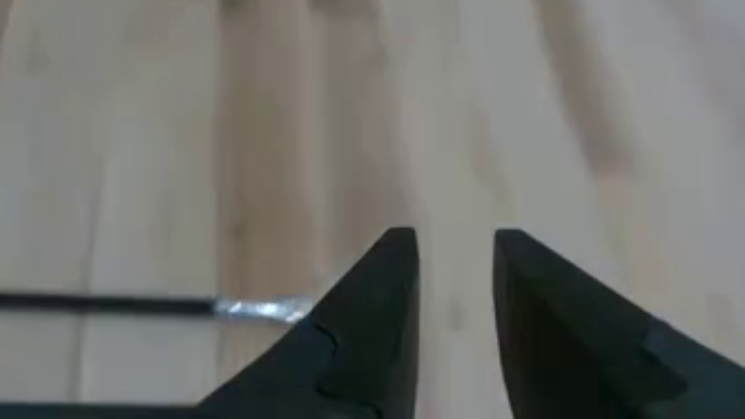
the thin brush at [72, 306] relative to gripper: left by 11.7 cm, down by 8.8 cm, forward by 11.3 cm
